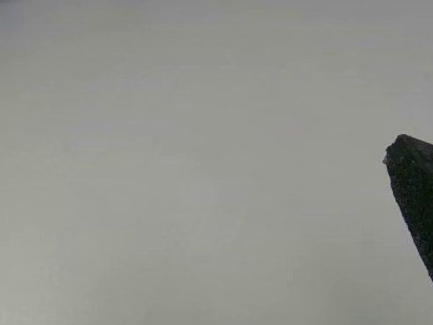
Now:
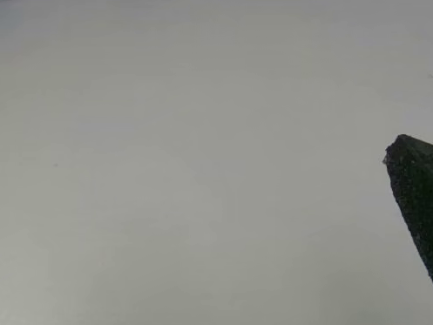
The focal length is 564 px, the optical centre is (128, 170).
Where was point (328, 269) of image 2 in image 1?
[326, 267]
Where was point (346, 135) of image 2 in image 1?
[344, 135]
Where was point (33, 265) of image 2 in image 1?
[33, 263]
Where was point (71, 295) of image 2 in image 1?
[71, 293]
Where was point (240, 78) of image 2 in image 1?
[239, 79]
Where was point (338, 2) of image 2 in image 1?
[337, 3]
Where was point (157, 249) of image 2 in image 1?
[156, 248]
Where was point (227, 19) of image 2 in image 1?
[227, 21]
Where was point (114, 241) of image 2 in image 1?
[114, 240]
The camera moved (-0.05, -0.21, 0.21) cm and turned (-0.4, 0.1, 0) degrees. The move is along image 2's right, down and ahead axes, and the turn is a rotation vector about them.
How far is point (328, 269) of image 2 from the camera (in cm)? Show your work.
Match in image 1: (326, 267)
Lens distortion: small
Without the rotation = (326, 267) rotated by (0.4, -0.1, 0) degrees = (325, 263)
Disparity in y = 263 - 269 = -6 px, too small to triangulate
Estimated depth ≈ 25.7 cm
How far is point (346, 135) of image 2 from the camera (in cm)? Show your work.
Match in image 1: (344, 135)
Lens distortion: small
Without the rotation = (344, 135) rotated by (0.4, -0.1, 0) degrees = (343, 131)
Disparity in y = 131 - 135 = -4 px, too small to triangulate
Estimated depth ≈ 32.5 cm
